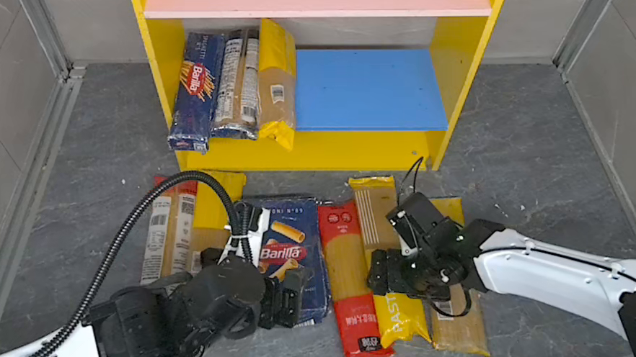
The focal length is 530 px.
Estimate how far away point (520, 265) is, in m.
0.574
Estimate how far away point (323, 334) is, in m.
0.848
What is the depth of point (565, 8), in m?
1.155
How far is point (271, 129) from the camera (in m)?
0.878
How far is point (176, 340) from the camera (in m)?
0.529
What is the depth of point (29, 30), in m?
1.136
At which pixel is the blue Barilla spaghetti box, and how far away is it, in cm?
(194, 108), 91.4 cm
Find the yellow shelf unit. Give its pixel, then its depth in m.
(408, 11), 0.732 m
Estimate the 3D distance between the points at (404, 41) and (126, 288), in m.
0.875
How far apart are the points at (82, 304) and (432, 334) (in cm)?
56.2
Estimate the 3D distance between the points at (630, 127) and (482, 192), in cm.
37.4
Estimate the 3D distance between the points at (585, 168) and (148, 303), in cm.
90.6
